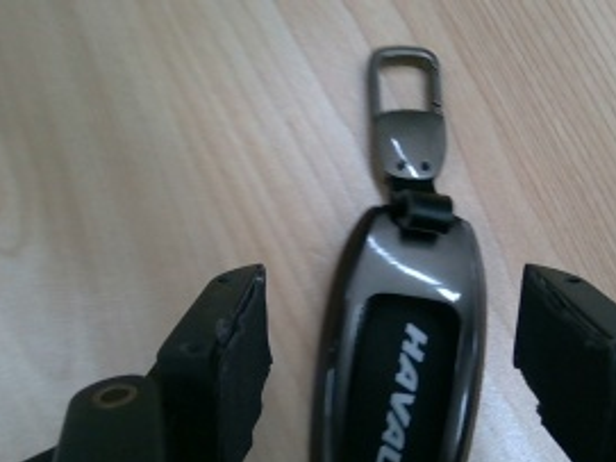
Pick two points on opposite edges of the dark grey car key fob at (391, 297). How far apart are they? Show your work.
Actual size ~ 3.8 cm
Edges: (332, 291), (483, 307)
Apparent size = sqrt((483 - 332)**2 + (307 - 291)**2) = 152 px
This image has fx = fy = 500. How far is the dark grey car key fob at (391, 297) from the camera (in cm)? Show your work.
Depth = focal length * actual size / apparent size = 500 * 3.8 / 152 = 12.5 cm
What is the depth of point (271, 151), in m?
0.144
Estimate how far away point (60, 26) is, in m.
0.146
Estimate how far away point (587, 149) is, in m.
0.150
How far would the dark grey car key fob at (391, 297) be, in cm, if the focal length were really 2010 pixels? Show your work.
Depth = focal length * actual size / apparent size = 2010 * 3.8 / 152 = 50.2 cm
